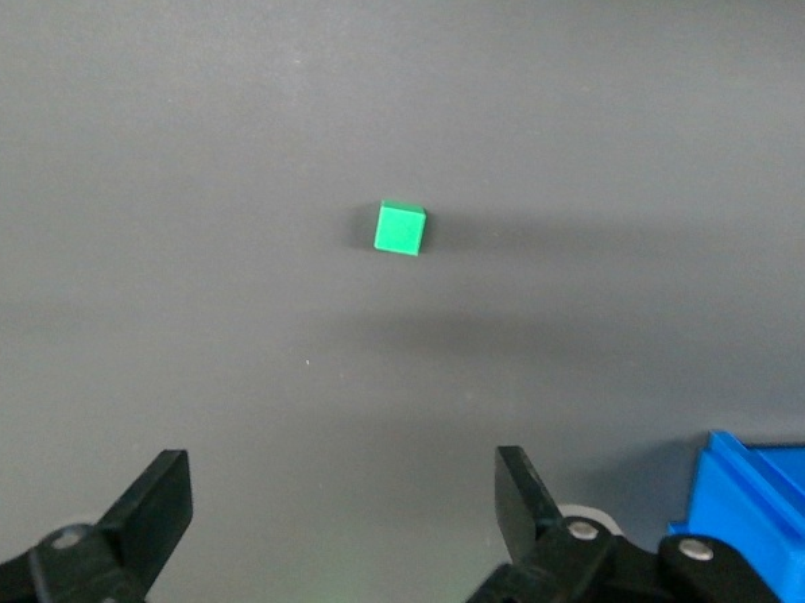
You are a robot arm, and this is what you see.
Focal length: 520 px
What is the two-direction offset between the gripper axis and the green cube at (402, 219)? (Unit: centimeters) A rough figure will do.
Right 3 centimeters and up 9 centimeters

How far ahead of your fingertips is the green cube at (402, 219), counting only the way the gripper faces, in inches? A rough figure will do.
Approx. 10 inches

